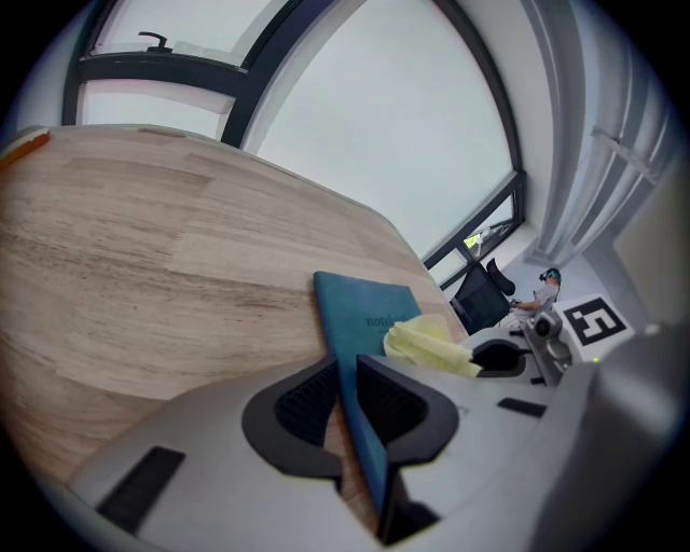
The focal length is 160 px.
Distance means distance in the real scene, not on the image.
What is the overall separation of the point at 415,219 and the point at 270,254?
118.3cm

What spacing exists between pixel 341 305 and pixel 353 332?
0.03 meters

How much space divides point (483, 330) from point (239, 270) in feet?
0.82

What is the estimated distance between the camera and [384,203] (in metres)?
0.93

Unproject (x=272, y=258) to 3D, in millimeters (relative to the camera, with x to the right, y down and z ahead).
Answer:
(-65, -16, 140)

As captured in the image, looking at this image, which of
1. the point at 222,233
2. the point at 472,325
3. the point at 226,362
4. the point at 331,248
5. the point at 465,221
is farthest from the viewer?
the point at 465,221

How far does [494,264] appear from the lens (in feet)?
3.24

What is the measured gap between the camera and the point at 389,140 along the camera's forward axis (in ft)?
2.09

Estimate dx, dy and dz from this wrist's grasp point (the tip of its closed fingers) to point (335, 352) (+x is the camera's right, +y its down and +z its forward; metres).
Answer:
(-0.014, 0.003, 0.003)

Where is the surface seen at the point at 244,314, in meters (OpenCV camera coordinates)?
(-0.065, 0.025, 0.095)

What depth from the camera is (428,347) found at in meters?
0.11

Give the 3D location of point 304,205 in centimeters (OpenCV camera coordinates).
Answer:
(-6.3, -11.4, 24.6)

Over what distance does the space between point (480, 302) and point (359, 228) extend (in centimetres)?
133.1

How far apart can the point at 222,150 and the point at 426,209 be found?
117.9cm

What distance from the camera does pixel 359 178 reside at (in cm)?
77.0

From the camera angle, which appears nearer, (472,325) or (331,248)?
(331,248)

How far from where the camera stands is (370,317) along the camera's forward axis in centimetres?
14.8

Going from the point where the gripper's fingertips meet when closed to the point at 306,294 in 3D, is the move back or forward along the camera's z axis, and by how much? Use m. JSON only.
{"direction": "forward", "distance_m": 0.027}

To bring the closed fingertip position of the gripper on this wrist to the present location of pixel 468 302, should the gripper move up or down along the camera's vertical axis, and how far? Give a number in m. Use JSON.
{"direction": "down", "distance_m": 0.159}

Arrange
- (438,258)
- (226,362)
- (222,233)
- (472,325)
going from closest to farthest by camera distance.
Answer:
1. (226,362)
2. (222,233)
3. (472,325)
4. (438,258)

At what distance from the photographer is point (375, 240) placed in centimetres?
32.6

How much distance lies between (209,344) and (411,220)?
48.75 inches

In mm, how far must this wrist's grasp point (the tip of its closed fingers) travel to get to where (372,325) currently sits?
39

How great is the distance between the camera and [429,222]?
1.15 meters

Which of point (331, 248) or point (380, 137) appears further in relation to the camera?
point (380, 137)

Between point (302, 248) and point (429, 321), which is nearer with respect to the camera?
point (429, 321)

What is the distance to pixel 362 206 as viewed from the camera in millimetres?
470
